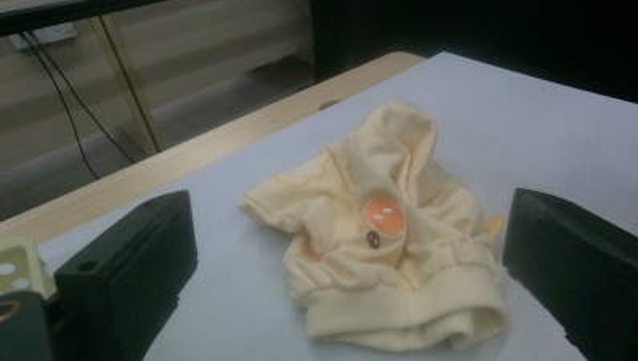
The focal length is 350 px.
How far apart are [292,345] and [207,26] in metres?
1.458

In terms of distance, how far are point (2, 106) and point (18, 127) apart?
0.074 m

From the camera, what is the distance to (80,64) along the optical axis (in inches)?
46.26

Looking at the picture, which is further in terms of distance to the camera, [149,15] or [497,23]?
[149,15]

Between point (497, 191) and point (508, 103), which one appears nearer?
point (497, 191)

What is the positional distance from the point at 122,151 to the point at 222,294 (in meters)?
1.336

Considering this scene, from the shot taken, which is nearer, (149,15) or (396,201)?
(396,201)

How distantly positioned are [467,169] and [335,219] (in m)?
0.179

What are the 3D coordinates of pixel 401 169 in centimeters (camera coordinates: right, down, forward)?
(6.4, -0.9, 27.2)

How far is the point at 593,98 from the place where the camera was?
0.470m

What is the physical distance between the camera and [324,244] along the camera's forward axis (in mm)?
261

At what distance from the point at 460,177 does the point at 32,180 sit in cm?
144.6

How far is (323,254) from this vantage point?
0.259 m

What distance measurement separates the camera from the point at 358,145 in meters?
0.264

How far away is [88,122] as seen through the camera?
1255 millimetres

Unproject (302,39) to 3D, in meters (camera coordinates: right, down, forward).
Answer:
(-0.085, -0.712, 1.758)

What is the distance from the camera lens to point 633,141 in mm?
397

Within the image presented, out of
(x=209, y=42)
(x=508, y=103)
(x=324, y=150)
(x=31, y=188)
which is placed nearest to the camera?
(x=324, y=150)

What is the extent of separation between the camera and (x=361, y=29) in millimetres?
1265

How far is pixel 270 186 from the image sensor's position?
306mm

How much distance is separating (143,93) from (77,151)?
1.062 ft

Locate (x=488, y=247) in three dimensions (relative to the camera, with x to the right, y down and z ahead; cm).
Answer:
(12.5, 5.0, 25.8)

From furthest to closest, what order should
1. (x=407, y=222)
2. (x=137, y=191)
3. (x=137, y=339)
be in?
(x=137, y=191) → (x=407, y=222) → (x=137, y=339)
